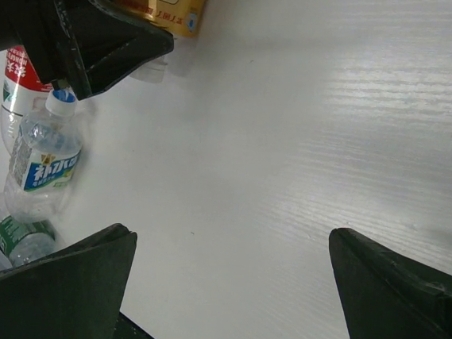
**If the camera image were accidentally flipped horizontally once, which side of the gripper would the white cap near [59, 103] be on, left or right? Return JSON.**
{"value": "right"}

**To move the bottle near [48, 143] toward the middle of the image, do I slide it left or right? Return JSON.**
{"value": "right"}

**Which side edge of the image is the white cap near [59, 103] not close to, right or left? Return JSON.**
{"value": "right"}

